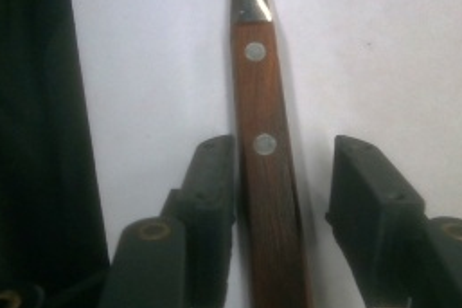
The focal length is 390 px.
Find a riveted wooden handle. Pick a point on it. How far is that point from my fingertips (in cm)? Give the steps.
Where the fingertips would meet: pixel (280, 163), depth ≈ 11.2 cm
Riveted wooden handle: pixel (283, 307), depth ≈ 8.3 cm
Forward = object depth - fingertip depth = 8.3 - 11.2 = -2.9 cm
Right of the fingertips ≈ -0.2 cm
Down from the fingertips ≈ 2.9 cm
Distance = √(forward² + right² + down²) = √((-2.9)² + (-0.2)² + 2.9²) = 4.1 cm
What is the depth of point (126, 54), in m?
0.121
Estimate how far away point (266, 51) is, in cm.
11.4
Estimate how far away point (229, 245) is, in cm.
8.1
